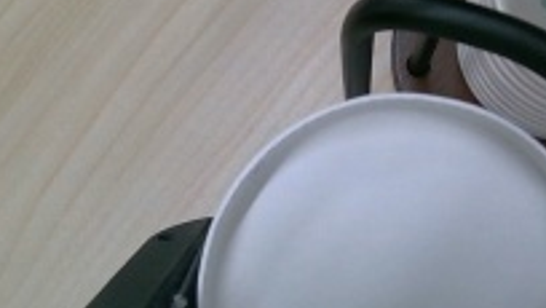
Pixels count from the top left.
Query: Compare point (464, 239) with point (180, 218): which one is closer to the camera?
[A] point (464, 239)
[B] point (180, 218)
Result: A
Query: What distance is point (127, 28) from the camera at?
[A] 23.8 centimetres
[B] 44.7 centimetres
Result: A
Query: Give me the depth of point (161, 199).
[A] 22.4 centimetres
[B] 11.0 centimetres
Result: A
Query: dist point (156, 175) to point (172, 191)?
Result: 0.9 centimetres
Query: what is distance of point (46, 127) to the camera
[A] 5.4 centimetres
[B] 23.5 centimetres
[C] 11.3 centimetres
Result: B
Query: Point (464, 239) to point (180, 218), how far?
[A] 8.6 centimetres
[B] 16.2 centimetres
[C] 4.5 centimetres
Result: B
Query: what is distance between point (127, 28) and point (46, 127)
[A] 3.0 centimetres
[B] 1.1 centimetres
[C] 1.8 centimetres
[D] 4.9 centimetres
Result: D
